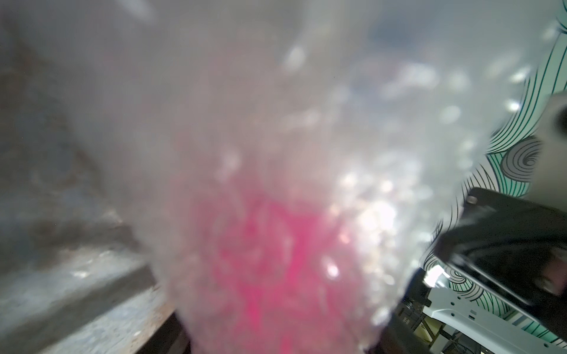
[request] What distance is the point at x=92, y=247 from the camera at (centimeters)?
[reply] 6.6
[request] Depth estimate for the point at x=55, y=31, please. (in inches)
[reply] 1.6
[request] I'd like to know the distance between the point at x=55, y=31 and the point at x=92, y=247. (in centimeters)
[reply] 5.8
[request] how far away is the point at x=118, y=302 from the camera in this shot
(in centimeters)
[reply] 8.0
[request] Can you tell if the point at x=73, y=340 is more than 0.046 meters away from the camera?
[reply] yes
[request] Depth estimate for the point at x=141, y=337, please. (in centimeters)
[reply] 9.5
